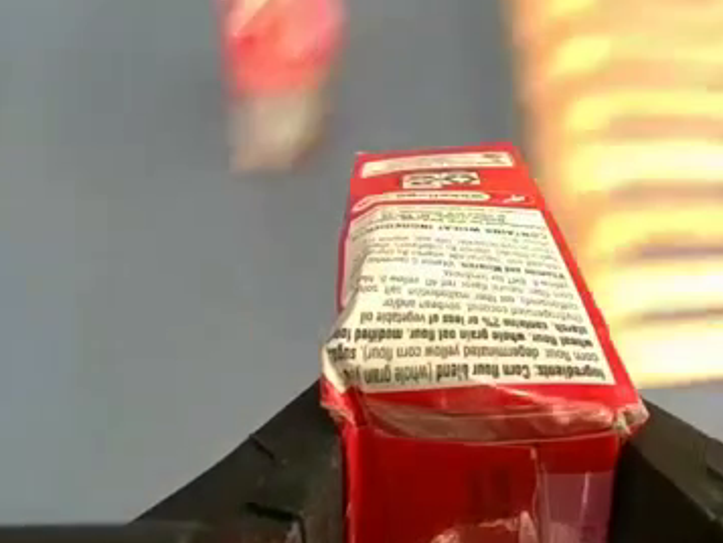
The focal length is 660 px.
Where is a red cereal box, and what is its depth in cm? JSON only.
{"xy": [464, 315], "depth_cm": 8.8}
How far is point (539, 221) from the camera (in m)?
0.112
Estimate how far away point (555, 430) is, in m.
0.074
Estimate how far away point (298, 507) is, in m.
0.061
